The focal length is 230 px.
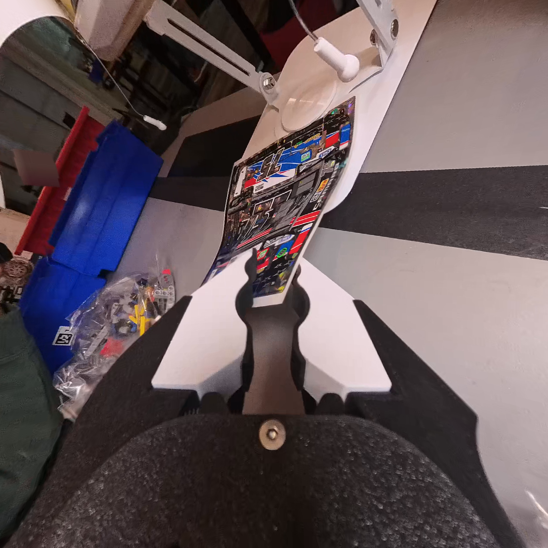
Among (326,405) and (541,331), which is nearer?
(326,405)

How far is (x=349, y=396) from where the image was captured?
2.45 inches

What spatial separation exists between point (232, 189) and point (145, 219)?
11.54 inches

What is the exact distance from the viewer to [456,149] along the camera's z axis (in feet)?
0.459

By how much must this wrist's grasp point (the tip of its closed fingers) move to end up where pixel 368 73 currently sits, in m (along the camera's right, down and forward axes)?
(0.079, -0.154, 0.040)

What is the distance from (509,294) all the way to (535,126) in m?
0.091

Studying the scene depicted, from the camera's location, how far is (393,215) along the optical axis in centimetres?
15.3

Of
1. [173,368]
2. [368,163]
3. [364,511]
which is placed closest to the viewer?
[364,511]

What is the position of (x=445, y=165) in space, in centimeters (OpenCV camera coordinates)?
(10.5, -6.7, 14.2)

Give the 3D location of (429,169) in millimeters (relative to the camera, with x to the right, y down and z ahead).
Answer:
(99, -66, 146)

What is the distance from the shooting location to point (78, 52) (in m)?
3.924

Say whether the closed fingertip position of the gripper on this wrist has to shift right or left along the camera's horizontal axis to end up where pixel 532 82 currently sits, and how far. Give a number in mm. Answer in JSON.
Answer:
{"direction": "right", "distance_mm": 141}

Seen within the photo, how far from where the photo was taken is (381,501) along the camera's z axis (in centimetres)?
4.1

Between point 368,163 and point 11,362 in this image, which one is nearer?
point 368,163

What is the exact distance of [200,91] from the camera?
287.1cm

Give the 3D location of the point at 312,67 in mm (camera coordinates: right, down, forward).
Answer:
(42, -221, 247)

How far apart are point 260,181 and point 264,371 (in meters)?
0.175

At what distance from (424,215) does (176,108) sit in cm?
396.0

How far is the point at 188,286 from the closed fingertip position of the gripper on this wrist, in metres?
0.173

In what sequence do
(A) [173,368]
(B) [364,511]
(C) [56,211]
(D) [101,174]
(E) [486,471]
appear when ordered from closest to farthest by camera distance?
(B) [364,511] → (A) [173,368] → (E) [486,471] → (D) [101,174] → (C) [56,211]

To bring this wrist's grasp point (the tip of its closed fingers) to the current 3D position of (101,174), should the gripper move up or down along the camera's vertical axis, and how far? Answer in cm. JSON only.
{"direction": "up", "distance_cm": 17.0}

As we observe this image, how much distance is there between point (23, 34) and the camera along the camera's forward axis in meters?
3.905

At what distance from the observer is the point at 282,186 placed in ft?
0.648

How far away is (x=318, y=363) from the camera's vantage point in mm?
69

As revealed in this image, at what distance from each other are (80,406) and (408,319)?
0.416 m

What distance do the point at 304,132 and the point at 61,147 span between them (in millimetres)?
6573
